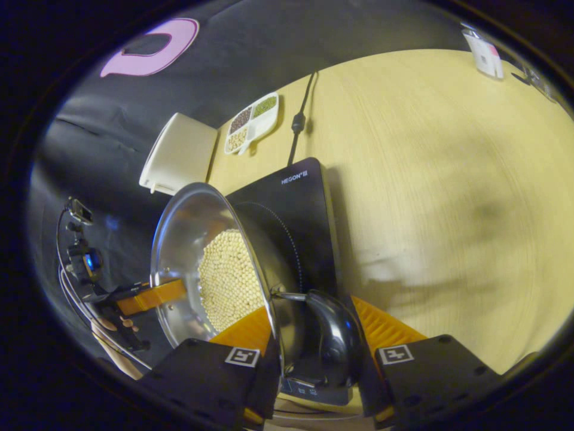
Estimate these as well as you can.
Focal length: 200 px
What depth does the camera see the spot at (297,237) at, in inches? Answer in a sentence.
The spot at (297,237) sits 6.8 in from the camera.

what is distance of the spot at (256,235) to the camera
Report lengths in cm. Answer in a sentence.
From the viewpoint of this photo, the spot at (256,235) is 12.8 cm away.

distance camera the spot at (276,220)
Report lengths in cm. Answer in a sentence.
The estimated depth of the spot at (276,220) from the camera is 19.3 cm.

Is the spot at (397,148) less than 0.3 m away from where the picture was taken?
Yes.

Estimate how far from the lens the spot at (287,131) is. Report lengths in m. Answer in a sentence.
The spot at (287,131) is at a depth of 0.296 m.

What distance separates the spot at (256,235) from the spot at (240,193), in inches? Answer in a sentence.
The real-world distance between the spot at (256,235) and the spot at (240,193) is approximately 5.1 in.

